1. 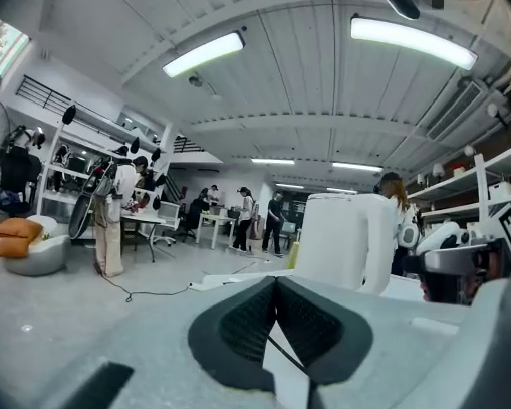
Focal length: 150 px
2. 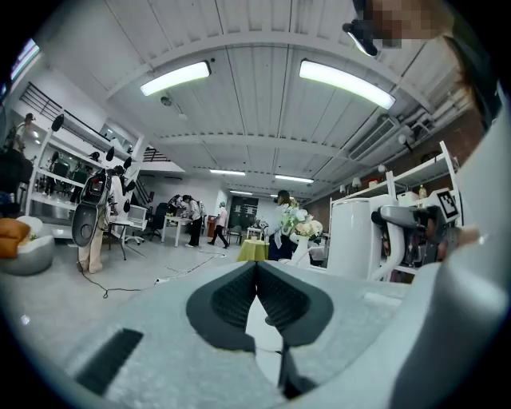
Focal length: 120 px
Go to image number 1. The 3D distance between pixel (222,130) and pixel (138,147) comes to 2.06m.
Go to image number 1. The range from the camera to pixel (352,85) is 1.49m.
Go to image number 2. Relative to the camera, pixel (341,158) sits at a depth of 2.42m.
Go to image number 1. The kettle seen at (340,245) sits 0.23m from the camera.
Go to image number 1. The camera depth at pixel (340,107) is 2.01m.
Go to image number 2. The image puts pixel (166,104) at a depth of 1.32m.
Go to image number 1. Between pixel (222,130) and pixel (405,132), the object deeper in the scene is pixel (222,130).
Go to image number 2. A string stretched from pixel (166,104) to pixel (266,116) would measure 1.73m.
